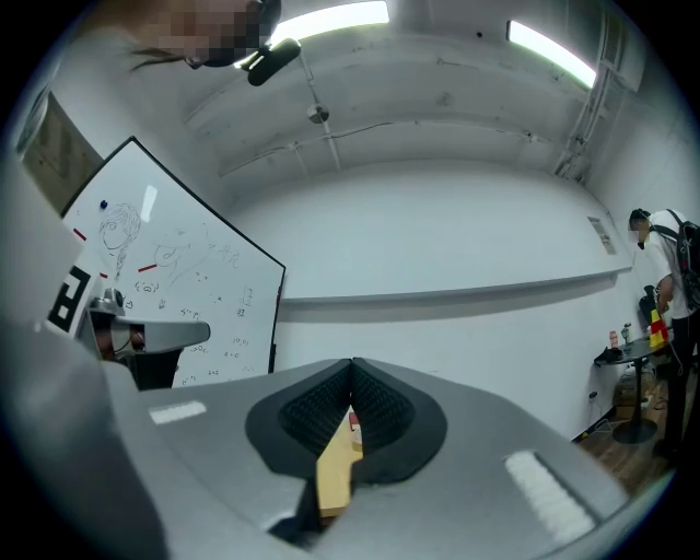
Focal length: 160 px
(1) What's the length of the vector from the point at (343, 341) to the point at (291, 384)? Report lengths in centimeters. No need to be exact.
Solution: About 111 centimeters.
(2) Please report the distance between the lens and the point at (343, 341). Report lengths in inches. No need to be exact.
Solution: About 43 inches.
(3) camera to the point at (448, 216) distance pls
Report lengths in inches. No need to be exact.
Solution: About 47 inches.
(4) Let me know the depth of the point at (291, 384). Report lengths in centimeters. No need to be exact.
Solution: About 7 centimeters.
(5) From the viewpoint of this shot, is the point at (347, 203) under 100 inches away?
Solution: Yes.
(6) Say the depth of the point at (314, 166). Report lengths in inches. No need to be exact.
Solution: About 70 inches.
